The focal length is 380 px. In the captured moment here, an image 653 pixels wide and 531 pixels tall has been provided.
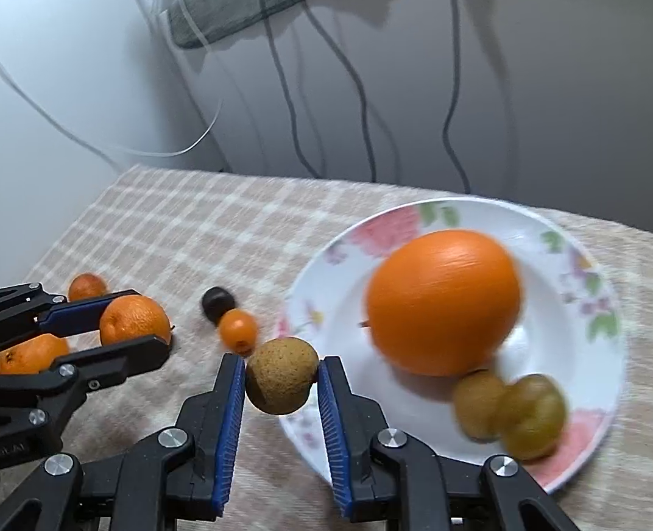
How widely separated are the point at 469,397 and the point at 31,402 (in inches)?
7.04

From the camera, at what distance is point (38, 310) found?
15.4 cm

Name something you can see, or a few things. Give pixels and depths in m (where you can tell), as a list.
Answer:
- larger orange [30,354]: 0.205 m
- small orange fruit [237,330]: 0.217 m
- small brown fruit [282,384]: 0.111 m
- dark plum [214,300]: 0.238 m
- flowered plate [597,367]

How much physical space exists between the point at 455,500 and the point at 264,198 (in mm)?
302

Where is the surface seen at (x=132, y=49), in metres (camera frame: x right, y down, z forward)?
(-0.285, -0.338, 0.449)

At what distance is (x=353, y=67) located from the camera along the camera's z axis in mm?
412

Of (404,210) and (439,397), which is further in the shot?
(404,210)

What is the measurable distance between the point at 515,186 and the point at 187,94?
0.528 meters

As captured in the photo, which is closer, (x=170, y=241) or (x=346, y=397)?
(x=346, y=397)

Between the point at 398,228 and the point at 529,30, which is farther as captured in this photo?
the point at 529,30

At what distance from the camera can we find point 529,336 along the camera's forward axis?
0.174m

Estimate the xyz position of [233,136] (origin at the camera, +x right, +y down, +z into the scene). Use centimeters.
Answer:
(-15.4, -22.1, 60.2)

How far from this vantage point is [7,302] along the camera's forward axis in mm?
152

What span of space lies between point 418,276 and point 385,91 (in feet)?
1.138

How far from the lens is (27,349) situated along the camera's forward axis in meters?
0.206

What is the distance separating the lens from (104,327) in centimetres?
15.5

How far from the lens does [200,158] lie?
61.9 centimetres

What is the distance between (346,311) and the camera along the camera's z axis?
0.207m
